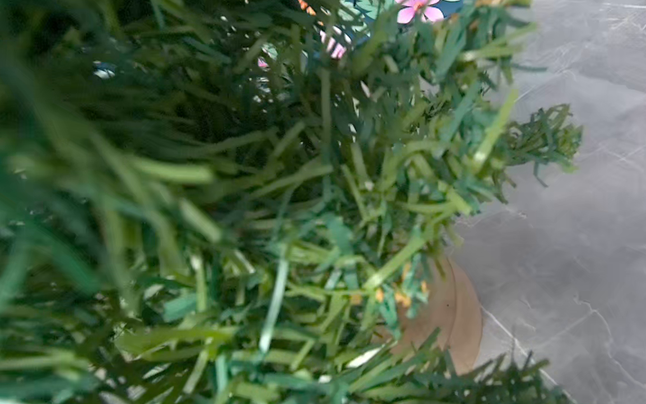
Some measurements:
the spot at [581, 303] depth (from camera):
20.1 centimeters
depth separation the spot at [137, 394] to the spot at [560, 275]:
10.5 centimeters
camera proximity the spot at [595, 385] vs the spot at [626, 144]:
The spot at [595, 385]
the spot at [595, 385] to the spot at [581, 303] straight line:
4.5 centimeters
